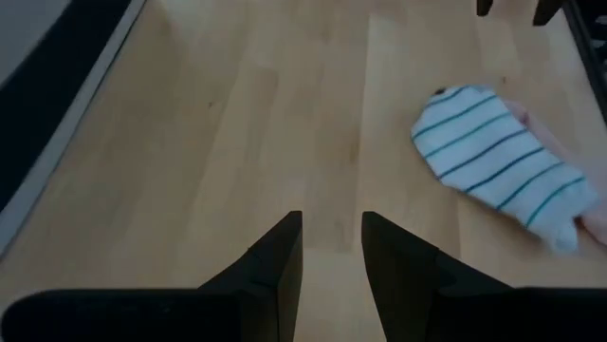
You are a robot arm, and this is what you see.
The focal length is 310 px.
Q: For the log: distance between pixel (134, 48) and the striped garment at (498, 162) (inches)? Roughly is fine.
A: approximately 14 in
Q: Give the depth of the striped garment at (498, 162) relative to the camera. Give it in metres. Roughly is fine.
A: approximately 0.25 m
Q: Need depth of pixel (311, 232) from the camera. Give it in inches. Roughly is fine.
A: approximately 9 in
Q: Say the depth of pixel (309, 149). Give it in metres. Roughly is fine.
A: approximately 0.27 m
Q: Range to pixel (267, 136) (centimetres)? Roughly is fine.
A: approximately 28 cm
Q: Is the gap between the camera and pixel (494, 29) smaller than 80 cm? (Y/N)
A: Y
